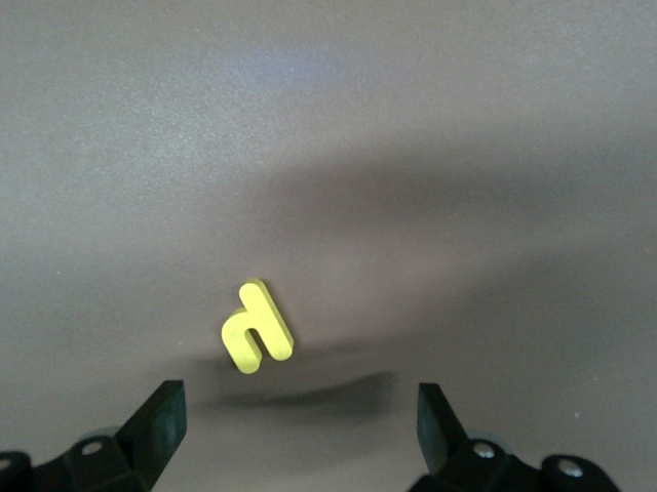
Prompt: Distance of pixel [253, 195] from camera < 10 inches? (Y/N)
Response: Y.

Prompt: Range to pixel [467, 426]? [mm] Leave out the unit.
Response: 169

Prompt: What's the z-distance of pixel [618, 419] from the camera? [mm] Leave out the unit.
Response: 167

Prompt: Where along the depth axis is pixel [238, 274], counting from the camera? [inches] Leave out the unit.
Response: 6.1

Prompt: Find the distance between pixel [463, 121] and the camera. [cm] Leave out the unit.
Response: 14.1

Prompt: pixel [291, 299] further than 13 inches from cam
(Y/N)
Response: N.

